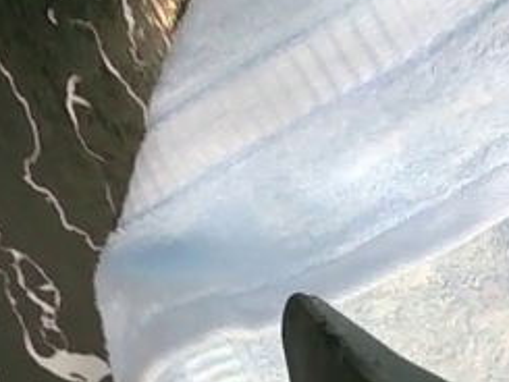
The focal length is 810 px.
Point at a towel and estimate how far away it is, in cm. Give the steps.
Pixel: (399, 63)
Edges: (170, 58), (504, 217)
Size in pixels = √((504 − 170)² + (217 − 58)²) = 370 px
Actual size ≈ 10.7 cm
Depth = focal length × actual size ÷ size in pixels = 810 × 10.7 ÷ 370 = 23.4 cm
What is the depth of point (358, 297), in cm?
25.9
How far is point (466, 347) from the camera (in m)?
0.258
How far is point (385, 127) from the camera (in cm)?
23.1
